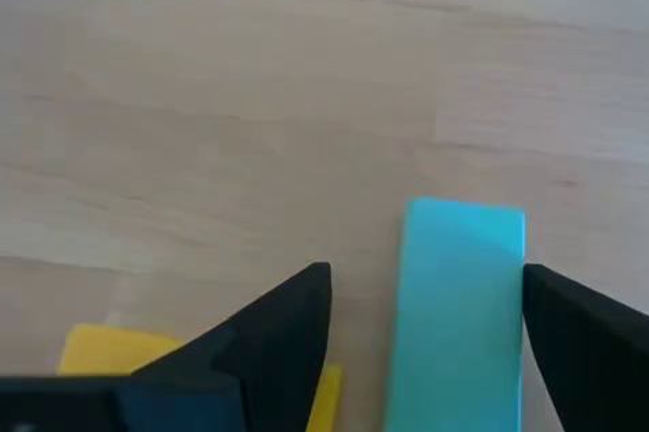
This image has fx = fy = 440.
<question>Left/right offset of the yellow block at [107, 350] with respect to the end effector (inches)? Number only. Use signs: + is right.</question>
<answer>-3.0</answer>
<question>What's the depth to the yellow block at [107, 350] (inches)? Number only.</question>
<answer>4.0</answer>
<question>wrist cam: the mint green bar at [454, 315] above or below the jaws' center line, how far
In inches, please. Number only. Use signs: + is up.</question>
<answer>-0.2</answer>
